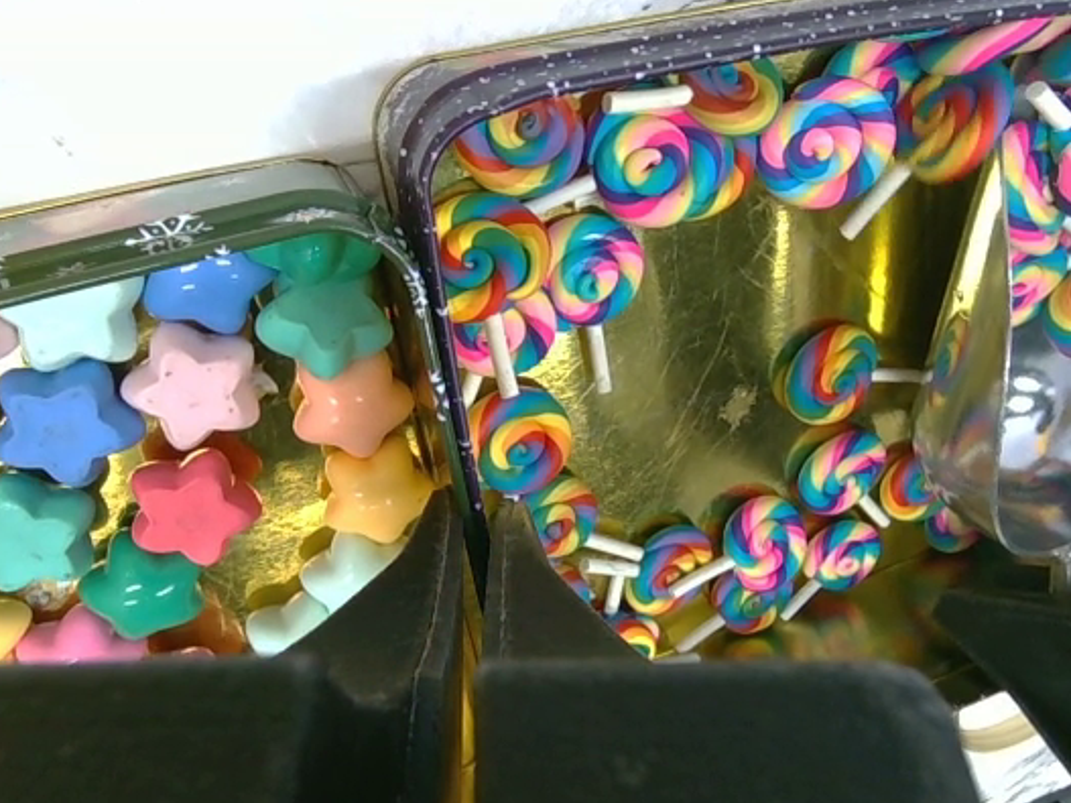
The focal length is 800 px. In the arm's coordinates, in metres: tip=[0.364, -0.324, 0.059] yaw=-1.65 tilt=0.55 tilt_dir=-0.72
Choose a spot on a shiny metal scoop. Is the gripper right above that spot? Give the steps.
Shiny metal scoop: pixel (1035, 438)
Spot straight below the gripper: (464, 470)
Error right in the picture ≈ 0.138 m
Error up in the picture ≈ -0.007 m, ignoring height (the point only appears above the landing spot because of the viewpoint)
Picture right, in the arm's axes = (cos(yaw), sin(yaw)) = (cos(-1.65), sin(-1.65)) = (-0.079, -0.997)
Picture up, in the arm's axes = (-sin(yaw), cos(yaw)) = (0.997, -0.079)
Move = error right × picture right + error up × picture up = 0.138 × (-0.079, -0.997) + (-0.007) × (0.997, -0.079) = (-0.018, -0.137) m
New position = tip + move = (0.364, -0.324) + (-0.018, -0.137) = (0.346, -0.461) m
Length of the move = √((-0.018)² + (-0.137)²) = 0.138 m
Lined up (within 0.02 m)? 0.138 ≥ 0.02, so no
